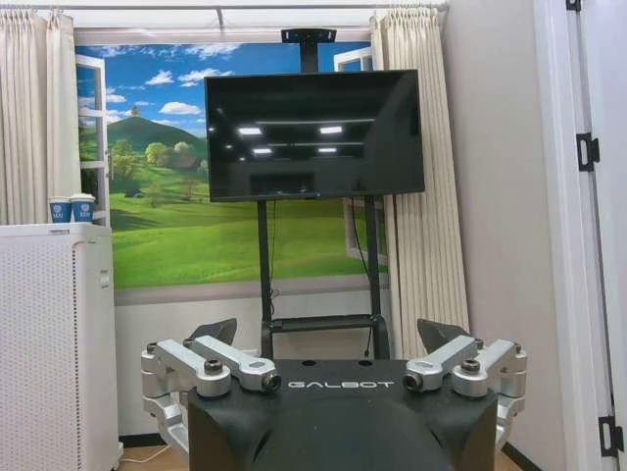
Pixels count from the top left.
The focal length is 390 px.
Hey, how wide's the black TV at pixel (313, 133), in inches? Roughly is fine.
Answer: Approximately 22 in.
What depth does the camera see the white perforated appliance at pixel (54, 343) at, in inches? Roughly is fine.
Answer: About 54 in from the camera.
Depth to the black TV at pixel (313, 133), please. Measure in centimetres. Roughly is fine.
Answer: Its depth is about 171 cm.
